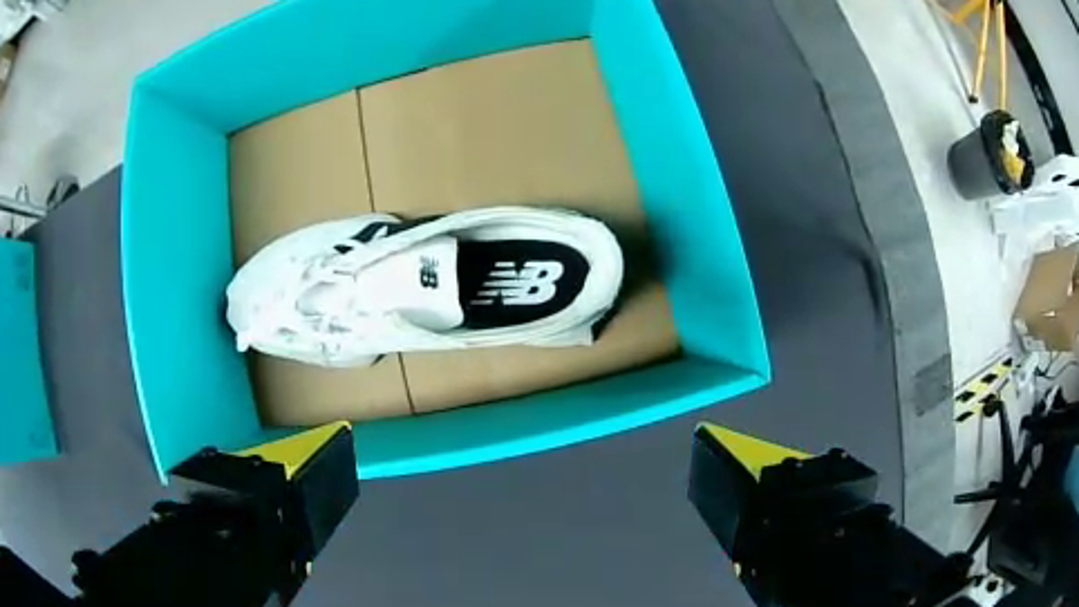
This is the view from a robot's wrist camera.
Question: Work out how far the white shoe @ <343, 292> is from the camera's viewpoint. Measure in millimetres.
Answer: 271 millimetres

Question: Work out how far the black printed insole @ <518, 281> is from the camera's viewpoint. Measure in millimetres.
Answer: 306 millimetres

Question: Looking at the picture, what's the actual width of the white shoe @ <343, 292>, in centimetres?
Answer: 7.4 centimetres

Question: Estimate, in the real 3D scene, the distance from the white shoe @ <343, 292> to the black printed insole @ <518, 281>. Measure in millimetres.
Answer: 112 millimetres

